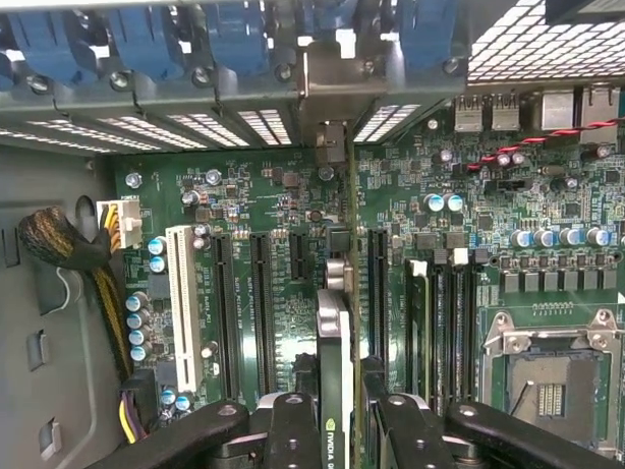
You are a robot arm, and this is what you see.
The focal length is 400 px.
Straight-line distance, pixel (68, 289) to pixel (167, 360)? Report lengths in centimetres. 7.2 centimetres
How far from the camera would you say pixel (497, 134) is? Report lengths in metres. 0.205 metres
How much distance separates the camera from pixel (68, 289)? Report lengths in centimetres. 16.7 centimetres
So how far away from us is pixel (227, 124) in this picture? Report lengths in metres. 0.134 metres
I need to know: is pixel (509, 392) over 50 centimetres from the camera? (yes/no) no
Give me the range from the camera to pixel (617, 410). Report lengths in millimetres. 220 millimetres
